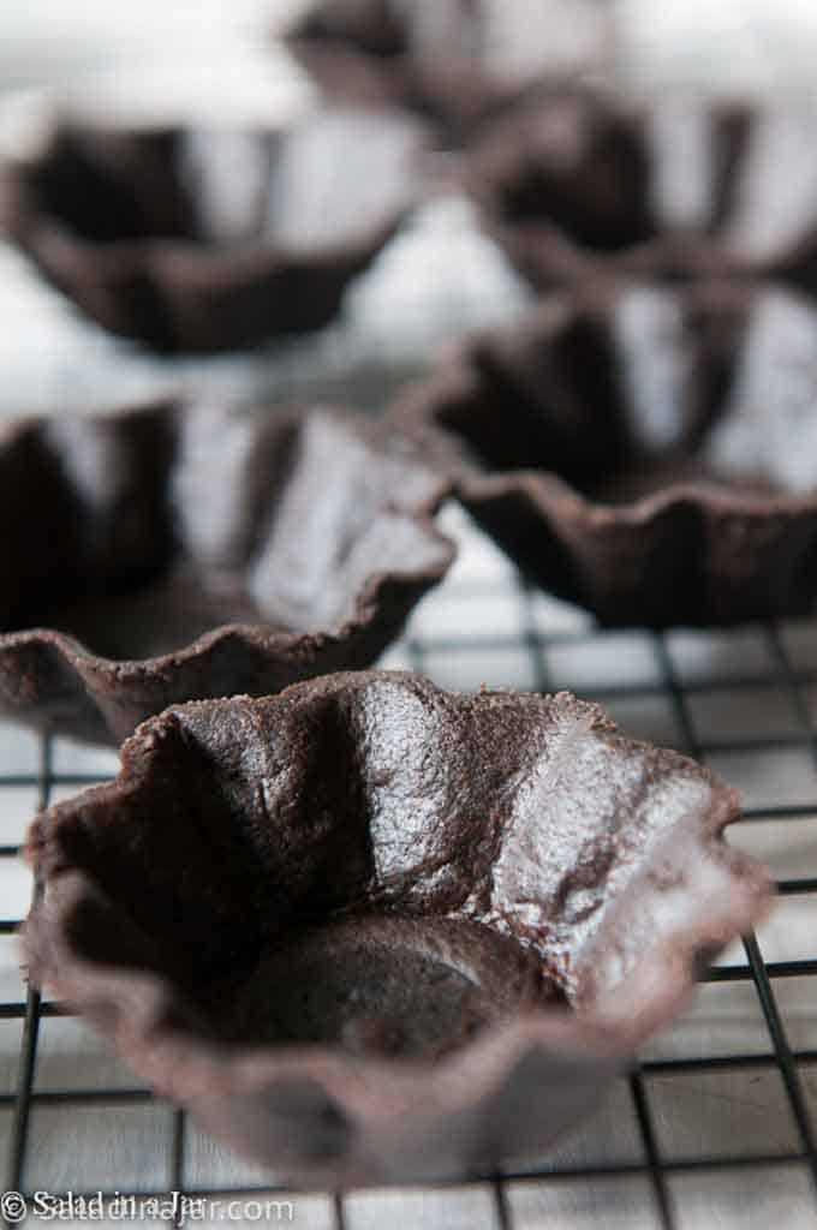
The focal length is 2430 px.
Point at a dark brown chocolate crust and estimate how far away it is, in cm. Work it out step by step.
Pixel: (388, 918)
Edge pixels: (24, 936), (763, 900)
Size in pixels = sqrt((763 - 24)^2 + (936 - 900)^2) = 740 px
True size ≈ 8.3 cm
Depth = focal length * true size / size in pixels = 2430 * 8.3 / 740 = 27.3 cm
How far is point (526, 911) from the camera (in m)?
0.283
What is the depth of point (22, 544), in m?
0.350
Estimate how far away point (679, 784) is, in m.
0.266
